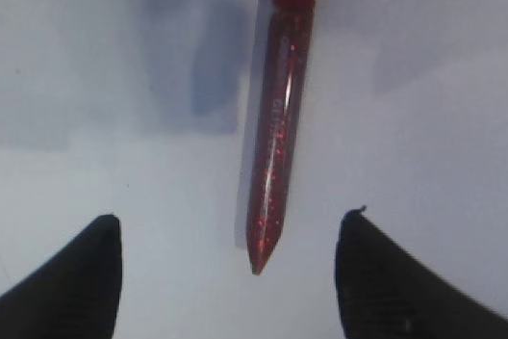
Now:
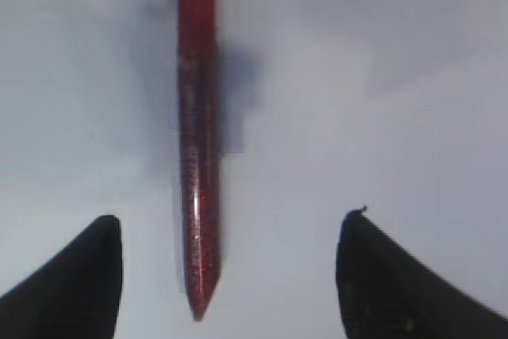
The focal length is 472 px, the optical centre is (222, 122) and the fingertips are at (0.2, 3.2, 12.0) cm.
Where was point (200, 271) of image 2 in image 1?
[264, 225]
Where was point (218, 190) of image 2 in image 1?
[293, 148]
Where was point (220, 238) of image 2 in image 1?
[286, 195]
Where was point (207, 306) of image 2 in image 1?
[267, 260]
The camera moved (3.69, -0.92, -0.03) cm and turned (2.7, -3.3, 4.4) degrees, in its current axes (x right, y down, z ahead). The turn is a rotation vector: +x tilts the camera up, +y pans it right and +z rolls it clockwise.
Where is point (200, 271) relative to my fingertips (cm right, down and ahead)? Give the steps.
Match in image 1: (264, 225)
Lens distortion: small
Corrected for the turn = (264, 225) rotated by (-2.7, 3.3, -4.4) degrees = (301, 245)
Shift in x = 301 − 200 = 101 px
Pixels from centre = 301 − 222 = 79 px
Depth = (focal length × move right − pixels from centre × move ahead) / shift = (472 × 3.69 − 79 × (-0.03)) / 101 = (1741.68 − (-2.37)) / 101 = 1744.05 / 101 = 17.3 cm
Right of the camera = (x − centre x) × depth / focal length = (200 − 222) × 17.3 / 472 = -0.8 cm
Down from the camera = (y − centre y) × depth / focal length = (271 − 122) × 17.3 / 472 = 5.5 cm
From the fingertips = (right, down, depth) − fingertips = (-0.8, 5.5, 17.3) − (0.2, 3.2, 12.0) = (-1.0, 2.3, 5.3) cm
Is that point where the fingertips would close? no
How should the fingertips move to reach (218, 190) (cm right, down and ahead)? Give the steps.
Match in image 1: (293, 148)
Lens distortion: small
Corrected for the turn = (293, 148) rotated by (-2.7, 3.3, -4.4) degrees = (324, 164)
Shift in x = 324 − 218 = 106 px
Pixels from centre = 324 − 222 = 102 px
Depth = (focal length × move right − pixels from centre × move ahead) / shift = (472 × 3.69 − 102 × (-0.03)) / 106 = (1741.68 − (-3.06)) / 106 = 1744.74 / 106 = 16.5 cm
Right of the camera = (x − centre x) × depth / focal length = (218 − 222) × 16.5 / 472 = -0.1 cm
Down from the camera = (y − centre y) × depth / focal length = (190 − 122) × 16.5 / 472 = 2.4 cm
From the fingertips = (right, down, depth) − fingertips = (-0.1, 2.4, 16.5) − (0.2, 3.2, 12.0) = (-0.3, -0.8, 4.5) cm
Is that point where the fingertips would close? no
